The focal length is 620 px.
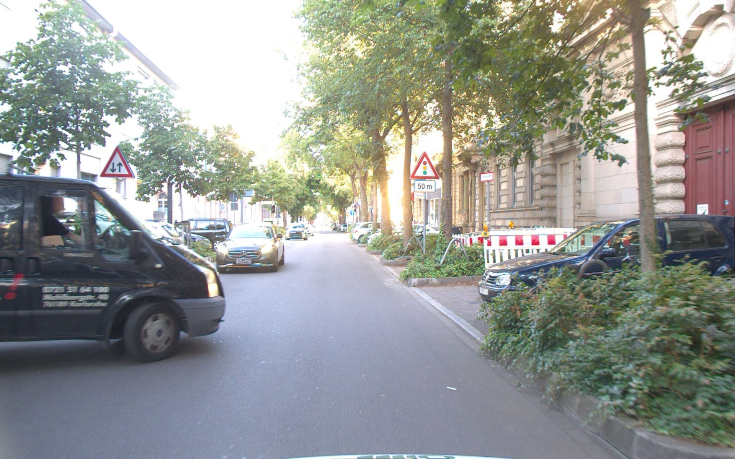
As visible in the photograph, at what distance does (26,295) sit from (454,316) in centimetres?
611

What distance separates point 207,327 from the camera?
7130 mm

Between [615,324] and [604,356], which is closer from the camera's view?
[604,356]

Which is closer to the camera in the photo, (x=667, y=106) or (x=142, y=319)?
(x=142, y=319)

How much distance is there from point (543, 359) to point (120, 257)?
461cm

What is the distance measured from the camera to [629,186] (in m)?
17.5

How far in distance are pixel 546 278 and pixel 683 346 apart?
238 centimetres

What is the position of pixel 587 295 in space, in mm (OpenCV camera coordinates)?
(2211, 689, 6400)

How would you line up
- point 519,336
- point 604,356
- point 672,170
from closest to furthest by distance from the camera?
point 604,356 < point 519,336 < point 672,170

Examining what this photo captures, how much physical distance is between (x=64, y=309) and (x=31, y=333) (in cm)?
38

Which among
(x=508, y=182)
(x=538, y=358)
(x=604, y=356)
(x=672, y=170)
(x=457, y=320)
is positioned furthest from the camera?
(x=508, y=182)

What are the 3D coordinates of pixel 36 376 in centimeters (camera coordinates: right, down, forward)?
(-344, 147, 630)

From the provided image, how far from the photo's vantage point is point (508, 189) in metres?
29.3

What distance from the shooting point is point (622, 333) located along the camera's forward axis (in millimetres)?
5103

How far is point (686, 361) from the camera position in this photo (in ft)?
16.2

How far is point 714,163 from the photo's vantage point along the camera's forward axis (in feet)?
46.5

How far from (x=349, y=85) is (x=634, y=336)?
1297cm

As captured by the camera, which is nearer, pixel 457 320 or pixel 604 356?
pixel 604 356

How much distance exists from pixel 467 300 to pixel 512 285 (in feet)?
11.7

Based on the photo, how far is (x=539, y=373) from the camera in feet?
19.2

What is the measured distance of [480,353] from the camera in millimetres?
7337

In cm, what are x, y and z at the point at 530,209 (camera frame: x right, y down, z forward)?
(661, -66, 2611)

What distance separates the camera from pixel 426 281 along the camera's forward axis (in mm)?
14986
